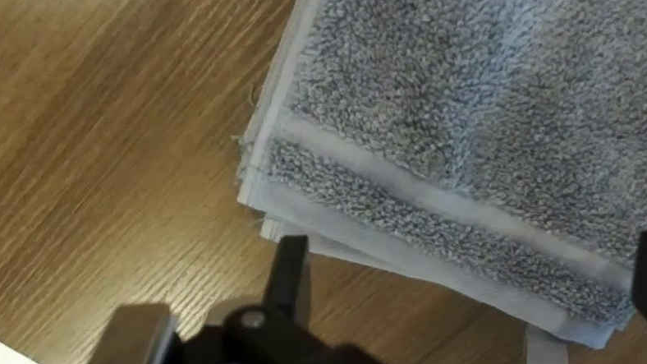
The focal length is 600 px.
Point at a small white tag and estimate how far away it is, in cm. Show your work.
Pixel: (545, 353)
Edges: (524, 351), (567, 351)
Span in the image = 567 − 524 = 43 px
Real span ≈ 1.9 cm
Depth = focal length × real span / span in the image = 600 × 1.9 / 43 = 26.5 cm
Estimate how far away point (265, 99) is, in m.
0.227
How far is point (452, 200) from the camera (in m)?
0.226
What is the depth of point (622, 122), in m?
0.216
